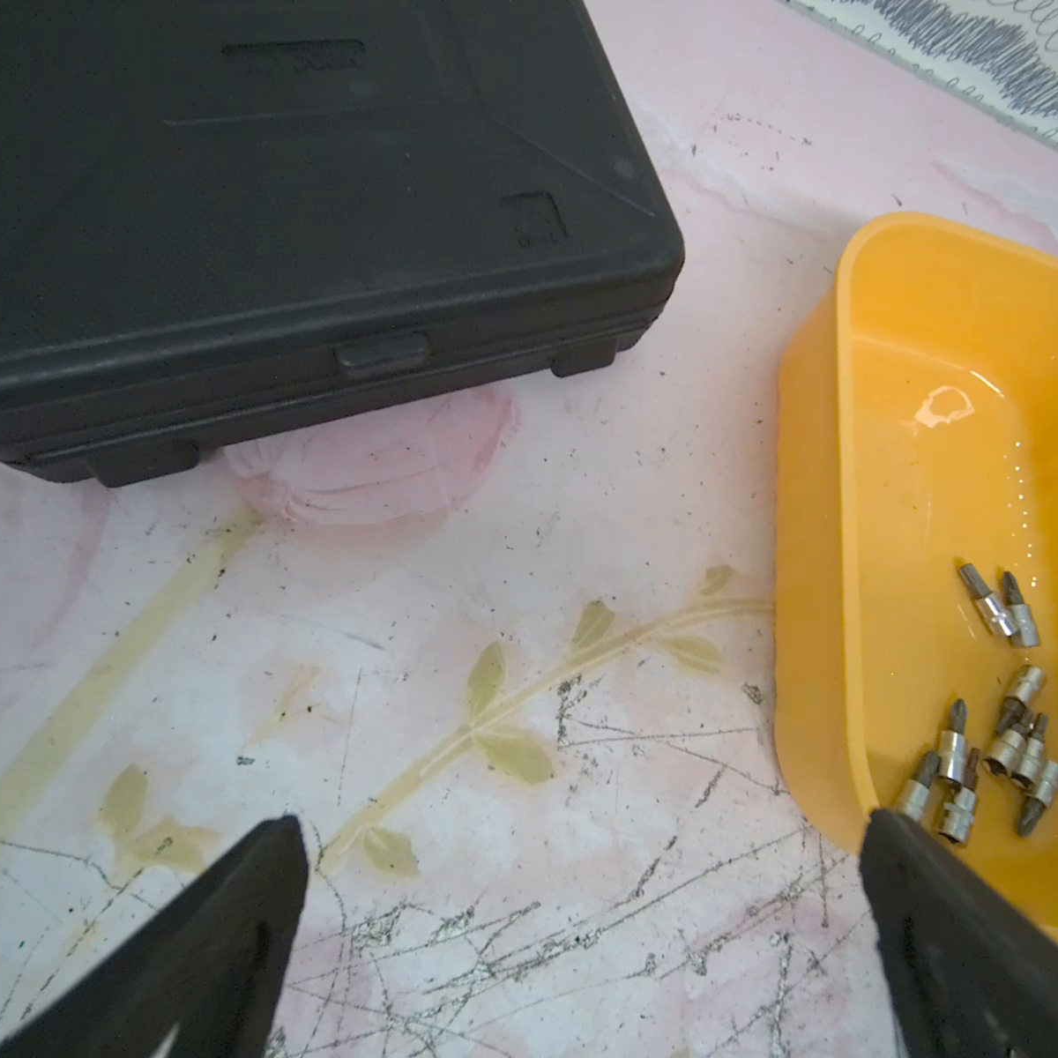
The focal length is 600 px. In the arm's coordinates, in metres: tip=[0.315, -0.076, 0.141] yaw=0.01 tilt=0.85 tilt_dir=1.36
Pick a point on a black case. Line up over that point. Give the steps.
Black case: at (243, 201)
Going straight down, the gripper lands at: (499, 796)
Gap right in the picture: about -0.090 m
Gap up in the picture: about 0.157 m
Picture right, in the arm's axes = (cos(yaw), sin(yaw)) = (cos(0.01), sin(0.01)) = (1.000, 0.010)
Picture up, in the arm's axes = (-sin(yaw), cos(yaw)) = (-0.010, 1.000)
Move = gap right * picture right + gap up * picture up = -0.090 * (1.000, 0.010) + 0.157 * (-0.010, 1.000) = (-0.092, 0.156) m
Goal = tip + move = (0.315, -0.076) + (-0.092, 0.156) = (0.223, 0.080) m
Distance to move = sqrt((-0.092)^2 + 0.156^2) = 0.181 m
Lined up before moving (within 0.02 m)? 0.181 >= 0.02, so no
